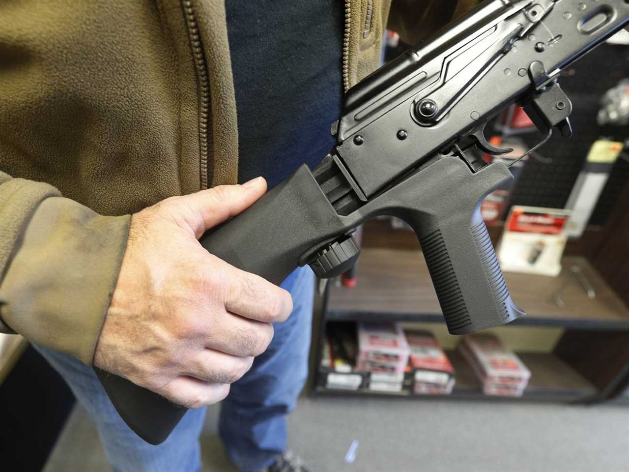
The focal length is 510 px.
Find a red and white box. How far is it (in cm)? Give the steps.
Location: (533, 240)
Edges: (509, 271), (558, 208)
Size in pixels = √((558 − 509)² + (271 − 208)²) = 80 px
Real size ≈ 16.0 cm
Distance = focal length × real size / size in pixels = 510 × 16.0 / 80 = 102.0 cm
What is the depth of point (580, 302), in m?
0.990
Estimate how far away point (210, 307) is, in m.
0.454
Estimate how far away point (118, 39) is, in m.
0.428
